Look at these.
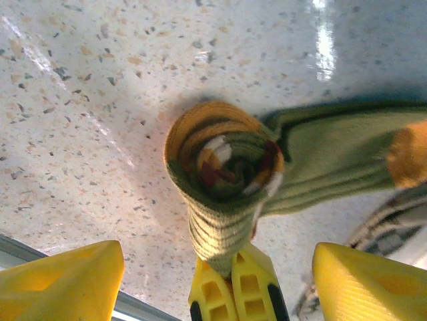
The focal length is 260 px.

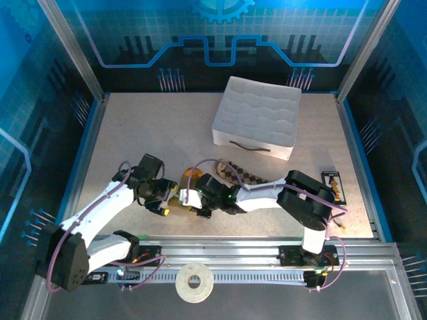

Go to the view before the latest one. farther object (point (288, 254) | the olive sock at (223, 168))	Point (288, 254).
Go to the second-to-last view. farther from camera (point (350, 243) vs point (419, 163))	Point (350, 243).
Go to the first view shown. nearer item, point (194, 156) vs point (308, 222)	Point (194, 156).
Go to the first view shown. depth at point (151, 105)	11.4 cm.
